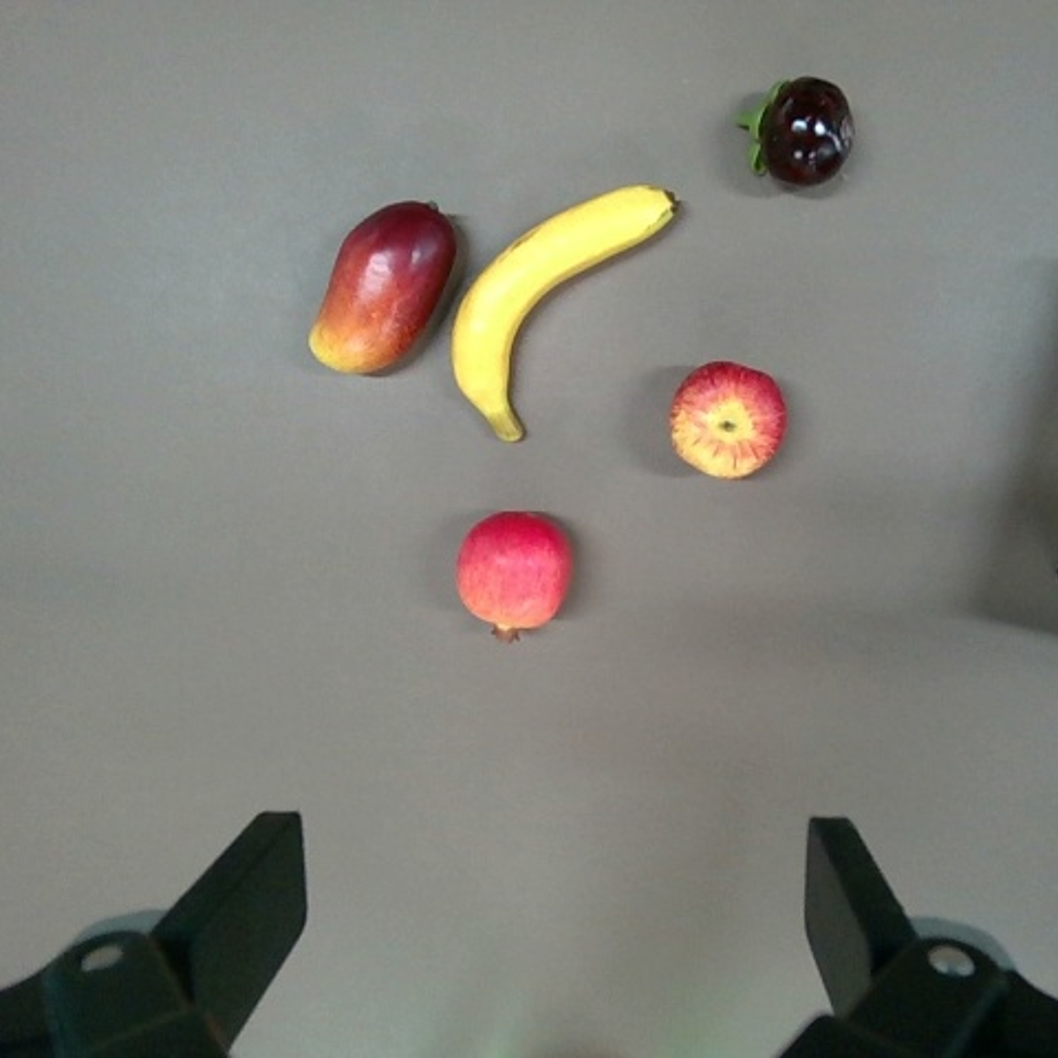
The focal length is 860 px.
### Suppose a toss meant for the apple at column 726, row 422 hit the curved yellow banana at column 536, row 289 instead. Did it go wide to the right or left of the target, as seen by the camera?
left

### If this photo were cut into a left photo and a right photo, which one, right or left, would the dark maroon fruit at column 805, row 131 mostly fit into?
right

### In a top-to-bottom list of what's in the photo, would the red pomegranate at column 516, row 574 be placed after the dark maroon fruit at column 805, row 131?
yes

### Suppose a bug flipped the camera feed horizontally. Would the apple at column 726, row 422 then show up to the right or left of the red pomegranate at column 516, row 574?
left

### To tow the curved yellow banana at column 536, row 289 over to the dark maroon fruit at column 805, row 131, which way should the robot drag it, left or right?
right

